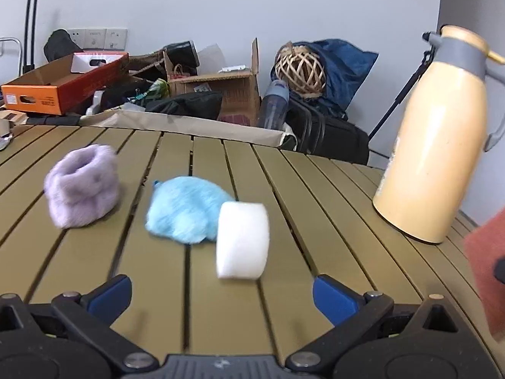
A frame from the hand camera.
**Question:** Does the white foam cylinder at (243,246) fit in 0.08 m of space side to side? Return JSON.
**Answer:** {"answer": true}

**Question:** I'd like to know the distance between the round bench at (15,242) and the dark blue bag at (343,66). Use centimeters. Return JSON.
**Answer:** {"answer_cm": 103.7}

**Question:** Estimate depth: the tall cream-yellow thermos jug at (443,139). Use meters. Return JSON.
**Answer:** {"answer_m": 0.283}

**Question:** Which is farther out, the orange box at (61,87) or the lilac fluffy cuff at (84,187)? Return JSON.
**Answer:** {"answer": "orange box"}

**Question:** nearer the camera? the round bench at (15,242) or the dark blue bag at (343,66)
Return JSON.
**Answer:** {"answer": "round bench"}

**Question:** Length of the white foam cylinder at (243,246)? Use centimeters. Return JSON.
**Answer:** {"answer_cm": 6.1}

